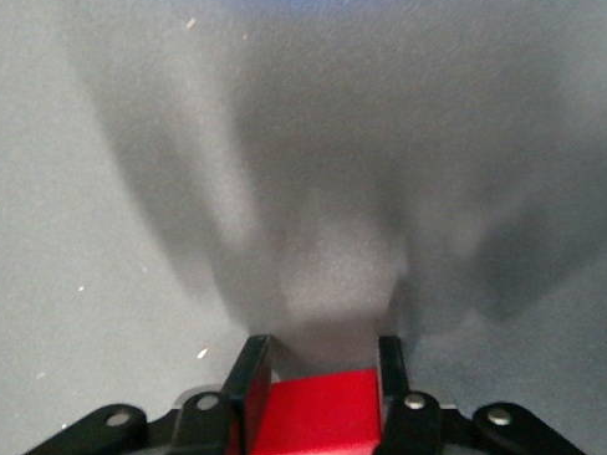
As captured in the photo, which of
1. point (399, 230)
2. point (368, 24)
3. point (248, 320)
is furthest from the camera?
point (248, 320)

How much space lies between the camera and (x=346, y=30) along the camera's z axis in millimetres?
109

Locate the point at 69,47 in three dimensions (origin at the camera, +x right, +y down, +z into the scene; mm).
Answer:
(-57, -44, 119)

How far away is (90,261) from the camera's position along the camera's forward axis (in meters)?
0.15

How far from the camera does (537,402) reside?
156mm

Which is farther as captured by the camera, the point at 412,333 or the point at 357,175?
the point at 412,333

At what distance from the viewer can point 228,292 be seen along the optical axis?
5.87 inches

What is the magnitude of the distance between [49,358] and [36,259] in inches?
1.56

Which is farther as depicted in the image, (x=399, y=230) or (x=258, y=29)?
(x=399, y=230)

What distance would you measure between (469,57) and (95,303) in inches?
5.14

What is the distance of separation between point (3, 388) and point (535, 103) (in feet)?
0.64

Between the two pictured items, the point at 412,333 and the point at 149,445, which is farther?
the point at 412,333

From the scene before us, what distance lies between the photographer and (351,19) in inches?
4.23

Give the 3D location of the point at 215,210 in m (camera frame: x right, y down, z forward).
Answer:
(-0.024, -0.005, 0.136)

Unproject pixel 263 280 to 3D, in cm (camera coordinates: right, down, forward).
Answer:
(-1.2, 1.6, 14.6)

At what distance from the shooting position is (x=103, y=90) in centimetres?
12.3

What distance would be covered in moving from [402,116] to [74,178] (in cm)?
9.0

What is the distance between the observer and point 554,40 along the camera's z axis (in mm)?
104

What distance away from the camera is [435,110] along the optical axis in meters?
0.12

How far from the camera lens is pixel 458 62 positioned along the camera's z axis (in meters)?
0.11

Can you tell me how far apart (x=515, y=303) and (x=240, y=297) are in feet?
0.27

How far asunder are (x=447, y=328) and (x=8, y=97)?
137 millimetres

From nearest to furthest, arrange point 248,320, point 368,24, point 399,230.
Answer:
point 368,24, point 399,230, point 248,320
